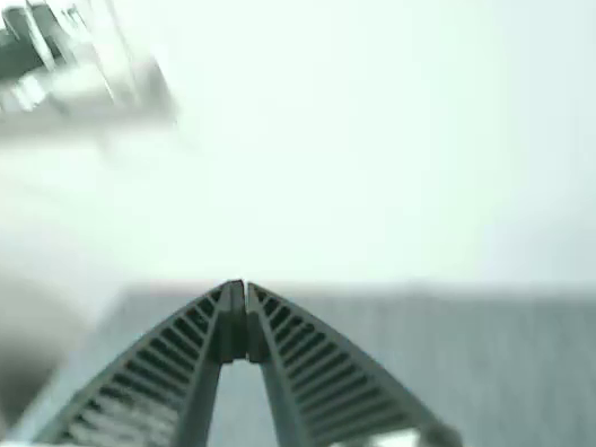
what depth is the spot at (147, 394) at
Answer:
Approximately 9.0 cm.
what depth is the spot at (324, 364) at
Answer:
Approximately 9.9 cm.
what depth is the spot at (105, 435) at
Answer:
Approximately 8.0 cm.
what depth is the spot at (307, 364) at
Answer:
Approximately 10.1 cm.
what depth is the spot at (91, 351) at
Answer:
Approximately 59.0 cm.
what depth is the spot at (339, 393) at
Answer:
Approximately 9.2 cm.
